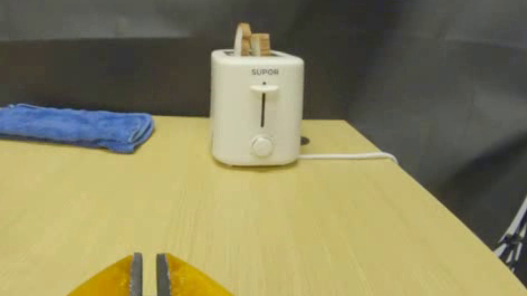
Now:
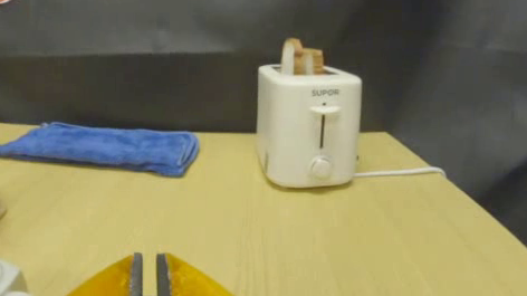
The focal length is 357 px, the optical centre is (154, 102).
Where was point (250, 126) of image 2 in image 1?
[205, 110]
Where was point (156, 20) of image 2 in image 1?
[118, 7]
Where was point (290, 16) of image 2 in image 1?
[245, 3]
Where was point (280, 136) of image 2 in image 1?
[224, 115]
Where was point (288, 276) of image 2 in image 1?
[213, 242]
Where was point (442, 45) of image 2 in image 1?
[399, 33]
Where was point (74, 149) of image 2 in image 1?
[33, 127]
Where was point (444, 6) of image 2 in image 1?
out of view
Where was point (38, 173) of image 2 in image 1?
out of view
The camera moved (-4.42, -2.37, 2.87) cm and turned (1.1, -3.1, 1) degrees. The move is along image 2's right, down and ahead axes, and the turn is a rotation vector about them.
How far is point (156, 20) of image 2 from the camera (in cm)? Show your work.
Same point in image 1: (118, 7)
Lens distortion: too large to triangulate
Depth: about 67.8 cm
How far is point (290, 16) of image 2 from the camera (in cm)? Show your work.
Same point in image 1: (245, 3)
Lens distortion: too large to triangulate
Depth: about 57.5 cm
